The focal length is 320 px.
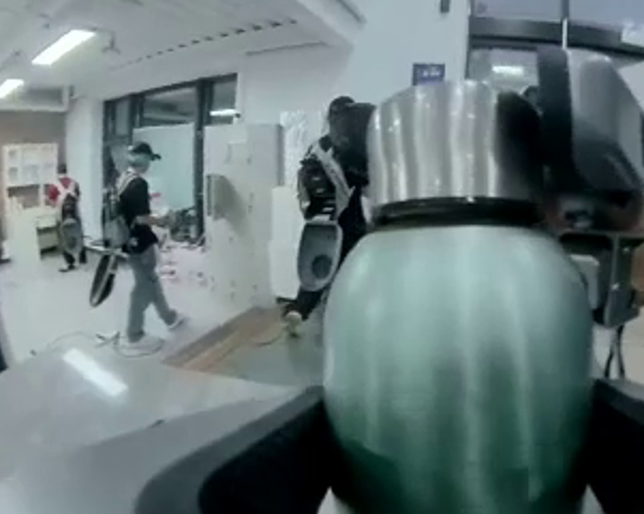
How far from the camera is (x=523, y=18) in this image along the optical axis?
218.2 cm

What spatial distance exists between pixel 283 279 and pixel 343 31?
2.32 m

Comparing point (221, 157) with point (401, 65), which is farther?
point (221, 157)

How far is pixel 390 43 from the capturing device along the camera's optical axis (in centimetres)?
264.3

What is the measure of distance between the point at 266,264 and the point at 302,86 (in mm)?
1808

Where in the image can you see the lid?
(437,153)

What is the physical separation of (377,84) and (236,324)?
2.52 m

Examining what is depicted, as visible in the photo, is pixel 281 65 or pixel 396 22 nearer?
pixel 396 22

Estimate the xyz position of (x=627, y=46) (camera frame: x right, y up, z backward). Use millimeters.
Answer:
(2617, 2026, -1684)

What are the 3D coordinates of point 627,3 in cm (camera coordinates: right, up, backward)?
(265.0, 253.2, -158.3)

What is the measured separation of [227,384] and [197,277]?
3654 mm

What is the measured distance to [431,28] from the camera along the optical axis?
2.43m

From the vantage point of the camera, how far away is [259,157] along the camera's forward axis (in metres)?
3.09

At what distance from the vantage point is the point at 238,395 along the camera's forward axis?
0.73m

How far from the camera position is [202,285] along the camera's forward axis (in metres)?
4.18

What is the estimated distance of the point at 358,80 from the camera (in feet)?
9.45

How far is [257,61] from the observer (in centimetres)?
341.4
